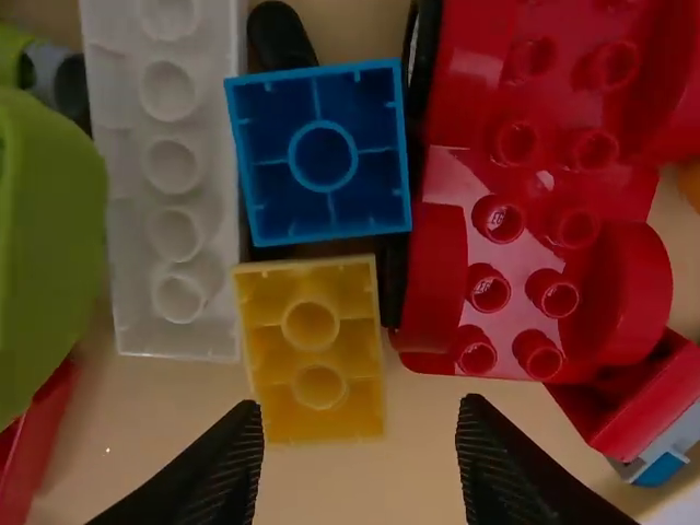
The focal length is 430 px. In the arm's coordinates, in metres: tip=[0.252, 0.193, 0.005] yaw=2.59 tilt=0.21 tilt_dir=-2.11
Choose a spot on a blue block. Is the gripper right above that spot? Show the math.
Blue block: pixel (377, 213)
Going straight down, the gripper lands at: (361, 403)
Error right in the image: about 0.004 m
Error up in the image: about 0.046 m
Image right, in the arm's axes = (cos(yaw), sin(yaw)) = (cos(2.59), sin(2.59)) = (-0.852, 0.524)
Image up, in the arm's axes = (-sin(yaw), cos(yaw)) = (-0.524, -0.852)
Move = error right * image right + error up * image up = 0.004 * (-0.852, 0.524) + 0.046 * (-0.524, -0.852) = (-0.028, -0.037) m
Goal = tip + move = (0.252, 0.193) + (-0.028, -0.037) = (0.224, 0.156) m
Length of the move = sqrt((-0.028)^2 + (-0.037)^2) = 0.046 m
Lined up (within 0.02 m)? 0.046 >= 0.02, so no
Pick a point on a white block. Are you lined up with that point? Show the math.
White block: pixel (142, 327)
Going straight down, the gripper lands at: (361, 403)
Error right in the image: about -0.056 m
Error up in the image: about 0.015 m
Image right, in the arm's axes = (cos(yaw), sin(yaw)) = (cos(2.59), sin(2.59)) = (-0.852, 0.524)
Image up, in the arm's axes = (-sin(yaw), cos(yaw)) = (-0.524, -0.852)
Move = error right * image right + error up * image up = -0.056 * (-0.852, 0.524) + 0.015 * (-0.524, -0.852) = (0.040, -0.042) m
Goal = tip + move = (0.252, 0.193) + (0.040, -0.042) = (0.292, 0.151) m
Length of the move = sqrt(0.040^2 + (-0.042)^2) = 0.058 m
Lined up (within 0.02 m)? 0.058 >= 0.02, so no
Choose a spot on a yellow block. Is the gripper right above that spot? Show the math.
Yellow block: pixel (319, 352)
Going straight down, the gripper lands at: (361, 403)
Error right in the image: about -0.009 m
Error up in the image: about 0.013 m
Image right, in the arm's axes = (cos(yaw), sin(yaw)) = (cos(2.59), sin(2.59)) = (-0.852, 0.524)
Image up, in the arm's axes = (-sin(yaw), cos(yaw)) = (-0.524, -0.852)
Move = error right * image right + error up * image up = -0.009 * (-0.852, 0.524) + 0.013 * (-0.524, -0.852) = (0.001, -0.016) m
Goal = tip + move = (0.252, 0.193) + (0.001, -0.016) = (0.253, 0.177) m
Length of the move = sqrt(0.001^2 + (-0.016)^2) = 0.016 m
Lined up (within 0.02 m)? 0.016 < 0.02, so yes
